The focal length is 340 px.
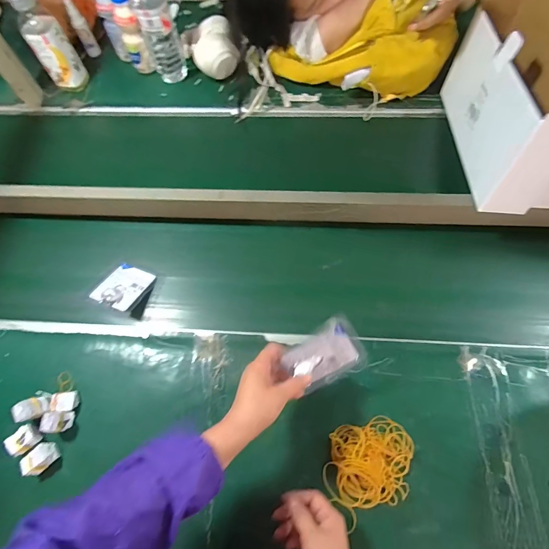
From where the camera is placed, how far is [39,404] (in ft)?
1.73

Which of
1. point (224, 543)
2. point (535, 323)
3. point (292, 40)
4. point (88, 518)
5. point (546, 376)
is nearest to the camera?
point (88, 518)

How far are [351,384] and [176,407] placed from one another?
285 mm

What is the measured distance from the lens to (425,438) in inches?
19.28

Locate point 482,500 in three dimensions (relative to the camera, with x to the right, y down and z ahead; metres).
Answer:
(0.296, 0.324, 0.456)

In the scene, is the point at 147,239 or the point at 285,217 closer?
the point at 285,217

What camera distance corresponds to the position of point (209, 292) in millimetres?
675

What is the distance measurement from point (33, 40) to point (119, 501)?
2.927 feet

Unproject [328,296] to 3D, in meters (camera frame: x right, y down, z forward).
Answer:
(0.100, 0.044, 0.613)

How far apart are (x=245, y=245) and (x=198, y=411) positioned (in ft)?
1.07

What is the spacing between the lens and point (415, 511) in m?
0.45

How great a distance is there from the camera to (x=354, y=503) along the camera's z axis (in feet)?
1.49

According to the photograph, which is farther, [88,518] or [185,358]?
[185,358]

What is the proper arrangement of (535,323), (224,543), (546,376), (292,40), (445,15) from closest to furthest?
1. (224,543)
2. (546,376)
3. (535,323)
4. (445,15)
5. (292,40)

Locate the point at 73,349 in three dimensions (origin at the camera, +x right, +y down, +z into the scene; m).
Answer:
(-0.348, 0.132, 0.572)

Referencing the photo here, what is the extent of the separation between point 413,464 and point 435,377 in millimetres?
137

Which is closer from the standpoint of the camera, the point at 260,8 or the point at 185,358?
the point at 185,358

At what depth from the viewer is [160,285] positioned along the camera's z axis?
629mm

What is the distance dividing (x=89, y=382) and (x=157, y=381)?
0.12 metres

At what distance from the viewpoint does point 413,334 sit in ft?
1.88

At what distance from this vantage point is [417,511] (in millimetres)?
453

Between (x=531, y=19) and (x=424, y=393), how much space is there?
689mm

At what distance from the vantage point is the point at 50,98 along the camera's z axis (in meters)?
0.84
